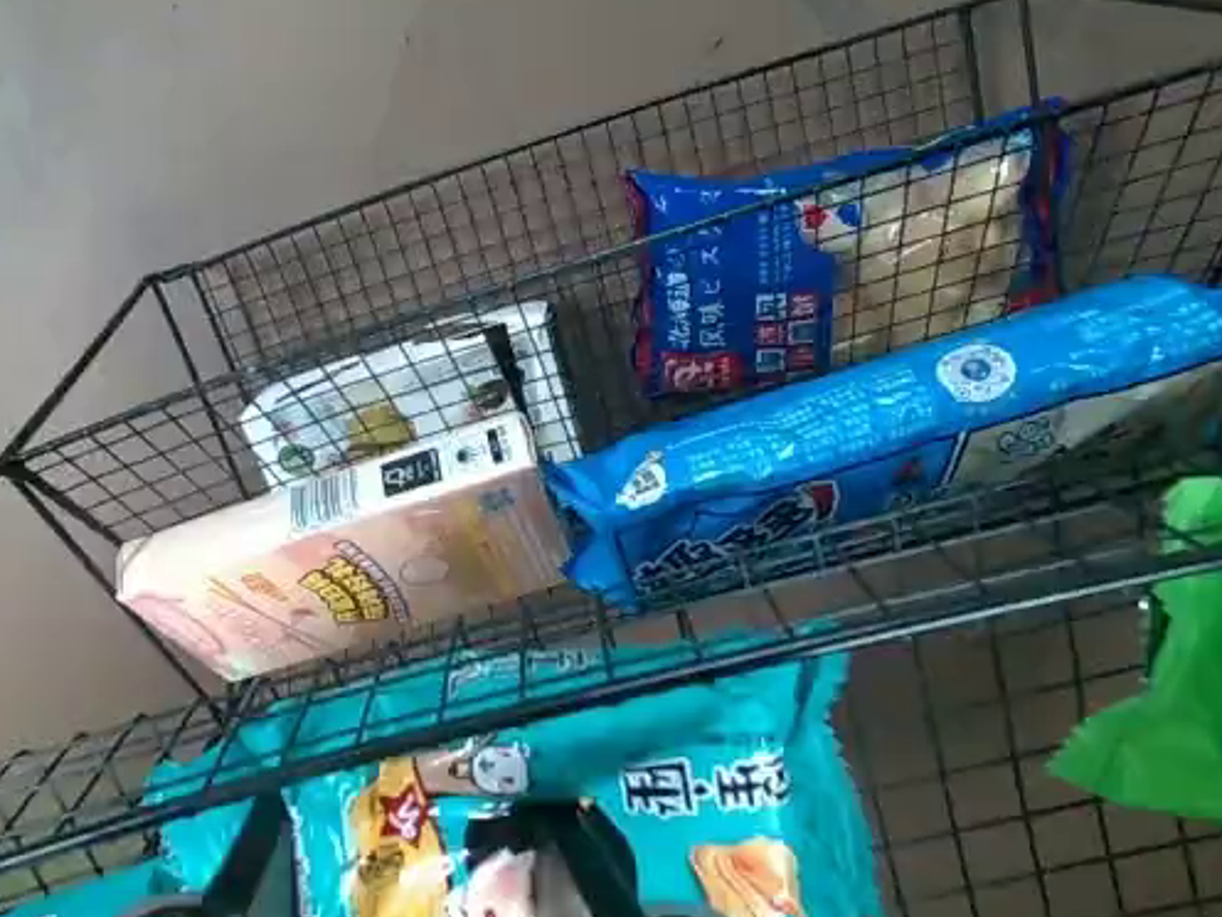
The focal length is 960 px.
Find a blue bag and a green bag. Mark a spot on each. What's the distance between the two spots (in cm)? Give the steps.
Blue bag: pixel (737, 292), depth ~ 42.6 cm
Green bag: pixel (1181, 748), depth ~ 14.0 cm
Offset in the image plane ~ 13.1 cm
Depth offset = 42.6 - 14.0 = 28.6 cm
Distance = sqrt(offset in the image plane**2 + depth offset**2) = sqrt(13.1**2 + 28.6**2) = 31.5 cm
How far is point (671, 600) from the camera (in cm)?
33.6
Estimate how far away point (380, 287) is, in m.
0.492
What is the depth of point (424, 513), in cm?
32.1
